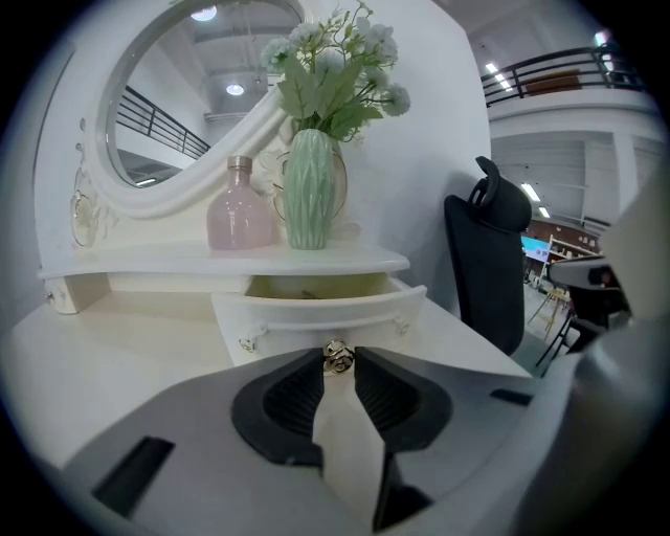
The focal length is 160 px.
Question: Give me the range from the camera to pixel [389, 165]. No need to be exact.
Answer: Its depth is about 30 cm.

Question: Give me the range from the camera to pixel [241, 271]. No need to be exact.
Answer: Its depth is about 12 cm.

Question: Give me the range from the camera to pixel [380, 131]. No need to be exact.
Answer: Its depth is about 27 cm.

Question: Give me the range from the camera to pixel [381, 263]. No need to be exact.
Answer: Its depth is about 15 cm.

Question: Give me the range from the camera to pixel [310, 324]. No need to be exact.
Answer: Its depth is about 11 cm.

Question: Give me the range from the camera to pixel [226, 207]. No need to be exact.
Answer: Its depth is about 14 cm.

